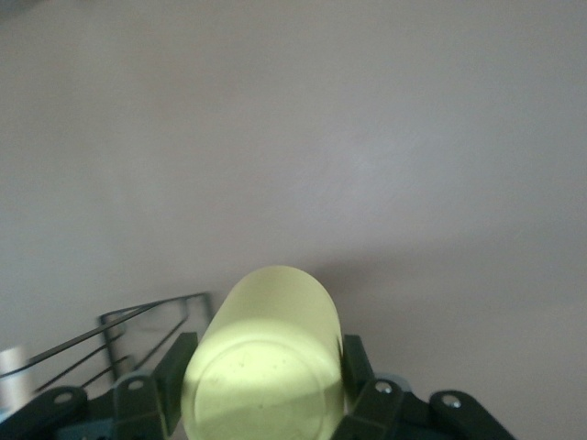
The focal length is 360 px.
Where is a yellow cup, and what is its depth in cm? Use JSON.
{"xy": [263, 378], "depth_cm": 11.5}
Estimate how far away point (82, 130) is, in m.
0.408
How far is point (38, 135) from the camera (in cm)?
41.7
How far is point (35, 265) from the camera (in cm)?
42.1
